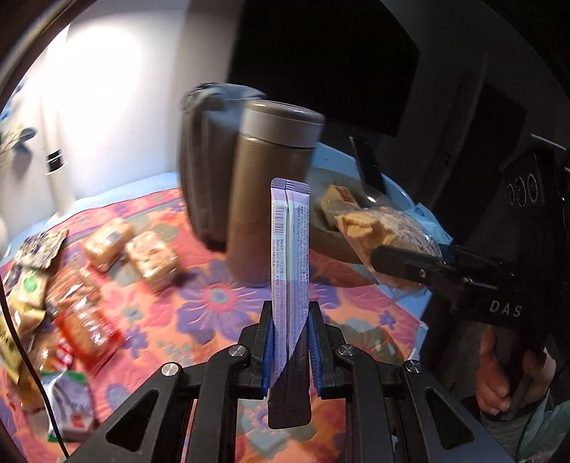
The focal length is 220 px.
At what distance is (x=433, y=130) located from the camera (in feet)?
4.384

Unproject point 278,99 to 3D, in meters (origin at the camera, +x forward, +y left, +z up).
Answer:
(0.414, 0.017, 0.349)

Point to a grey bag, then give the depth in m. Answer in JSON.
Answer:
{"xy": [203, 160], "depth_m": 0.197}

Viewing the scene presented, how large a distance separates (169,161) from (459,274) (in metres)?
0.570

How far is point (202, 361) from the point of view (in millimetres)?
184

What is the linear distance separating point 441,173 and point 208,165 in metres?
1.967

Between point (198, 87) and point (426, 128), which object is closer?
point (198, 87)

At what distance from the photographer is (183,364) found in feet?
0.580

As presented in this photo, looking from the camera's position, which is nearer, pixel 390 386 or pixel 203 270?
pixel 390 386

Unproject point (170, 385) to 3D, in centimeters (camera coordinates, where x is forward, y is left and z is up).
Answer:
(5.8, 4.0, -4.6)

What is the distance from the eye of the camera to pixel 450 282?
0.292 ft

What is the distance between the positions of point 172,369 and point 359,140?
1.794 feet

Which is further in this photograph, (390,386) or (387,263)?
(387,263)

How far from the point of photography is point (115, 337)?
0.523 feet

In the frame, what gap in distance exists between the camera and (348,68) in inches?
18.08

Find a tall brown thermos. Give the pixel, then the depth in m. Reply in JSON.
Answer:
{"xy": [256, 196], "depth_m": 0.187}

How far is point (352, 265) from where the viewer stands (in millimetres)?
327

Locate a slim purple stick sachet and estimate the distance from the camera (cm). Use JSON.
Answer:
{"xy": [289, 246], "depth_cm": 11.4}

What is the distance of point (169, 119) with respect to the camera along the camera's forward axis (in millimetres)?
376

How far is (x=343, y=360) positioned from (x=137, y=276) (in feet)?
0.876
